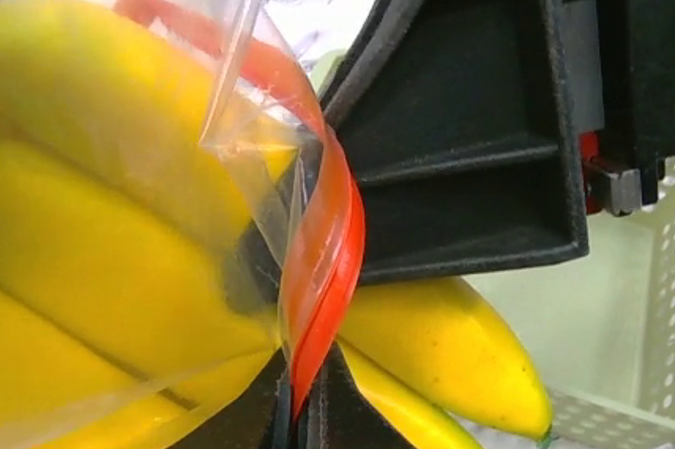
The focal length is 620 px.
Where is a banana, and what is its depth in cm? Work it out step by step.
Location: (431, 331)
Opposite edges: (426, 397), (491, 308)
Size in the image = √((491 − 426)² + (397 − 308)²) = 110 px
Actual size ≈ 2.8 cm
Distance = focal length × actual size / size in the image = 620 × 2.8 / 110 = 15.8 cm
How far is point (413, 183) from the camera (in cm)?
13.7
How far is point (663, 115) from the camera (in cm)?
12.1
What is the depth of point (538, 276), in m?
0.457
